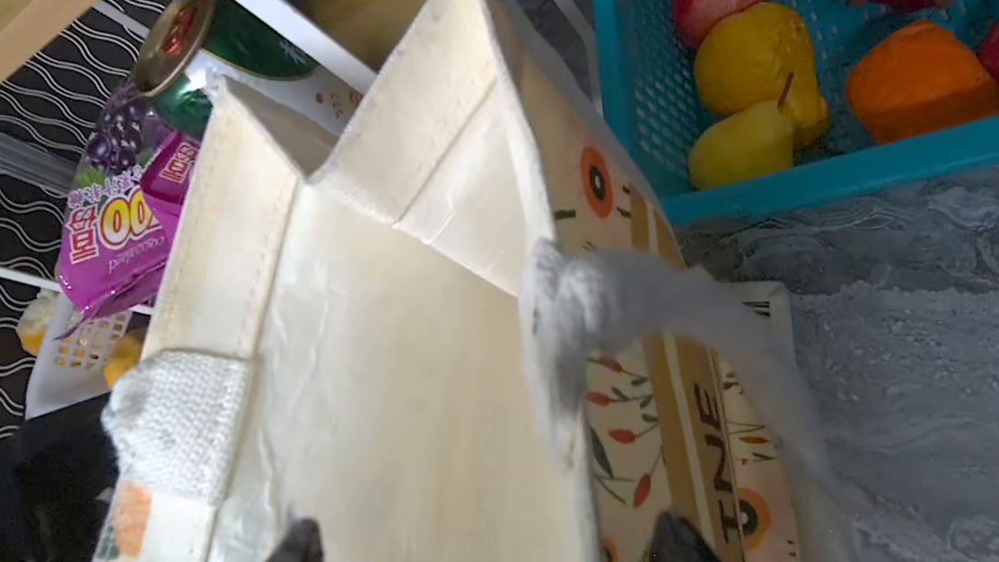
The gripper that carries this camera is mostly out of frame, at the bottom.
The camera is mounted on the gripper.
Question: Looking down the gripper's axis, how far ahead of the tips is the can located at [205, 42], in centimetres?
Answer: About 19.2 centimetres, forward only.

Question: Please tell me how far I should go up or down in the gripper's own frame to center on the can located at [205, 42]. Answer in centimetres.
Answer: Go 3.3 centimetres up.

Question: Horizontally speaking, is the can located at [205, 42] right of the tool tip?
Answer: no

